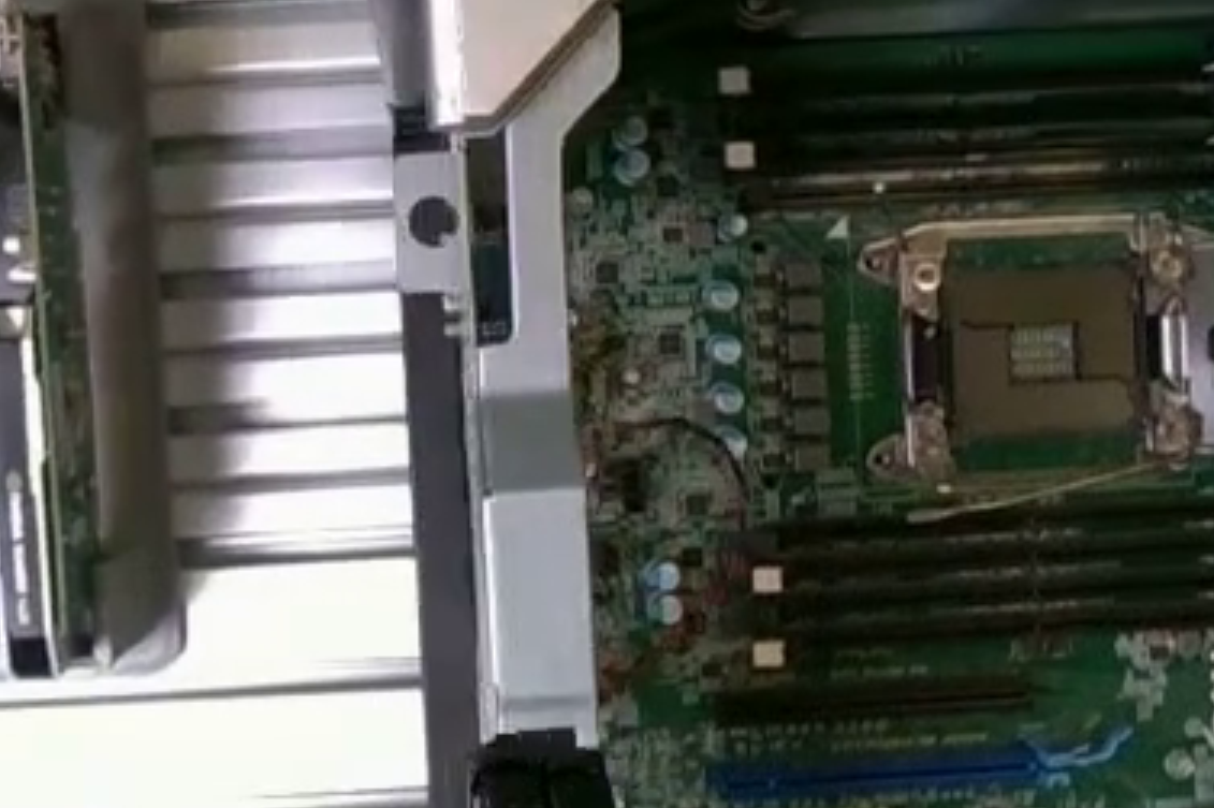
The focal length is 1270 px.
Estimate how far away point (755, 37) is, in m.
0.35
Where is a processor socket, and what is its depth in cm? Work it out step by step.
Position in the image: (1057, 352)
Opposite edges: (900, 353), (1209, 338)
Apparent size = √((1209 - 900)² + (353 - 338)²) = 309 px
Physical size ≈ 8.4 cm
Depth = focal length × physical size / apparent size = 1270 × 8.4 / 309 = 34.5 cm
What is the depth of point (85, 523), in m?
0.33
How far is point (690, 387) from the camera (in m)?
0.36
